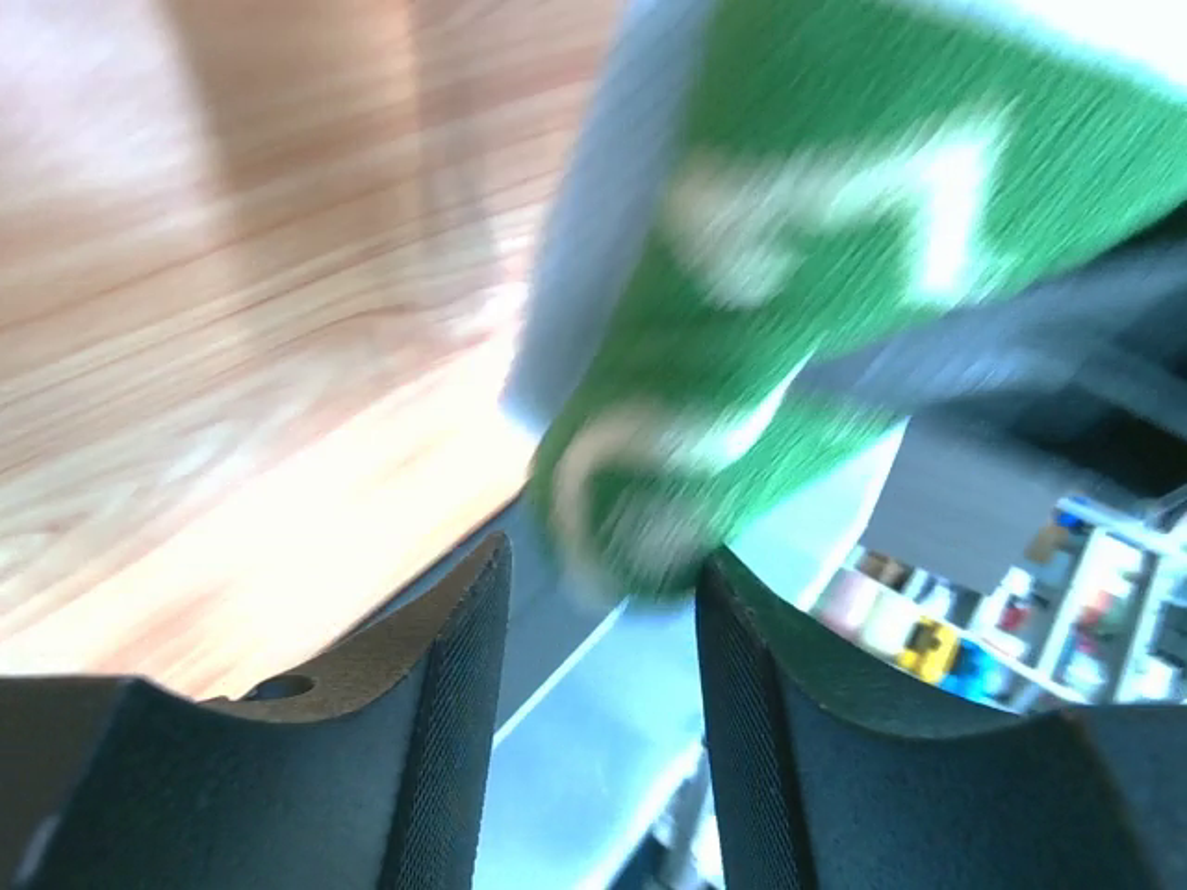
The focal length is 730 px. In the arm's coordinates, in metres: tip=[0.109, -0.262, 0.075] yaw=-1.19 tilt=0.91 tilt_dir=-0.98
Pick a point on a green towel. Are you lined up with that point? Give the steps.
Green towel: pixel (887, 165)
Spot straight below the gripper: (392, 423)
Offset right in the image ≈ 0.006 m
Offset up in the image ≈ 0.084 m
Image right, in the arm's axes = (cos(yaw), sin(yaw)) = (cos(-1.19), sin(-1.19)) = (0.372, -0.928)
Image up, in the arm's axes = (-sin(yaw), cos(yaw)) = (0.928, 0.372)
Move = offset right × image right + offset up × image up = 0.006 × (0.372, -0.928) + 0.084 × (0.928, 0.372) = (0.080, 0.026) m
Goal = tip + move = (0.109, -0.262) + (0.080, 0.026) = (0.189, -0.236) m
Length of the move = √(0.080² + 0.026²) = 0.084 m
Lined up (within 0.02 m)? 0.084 ≥ 0.02, so no
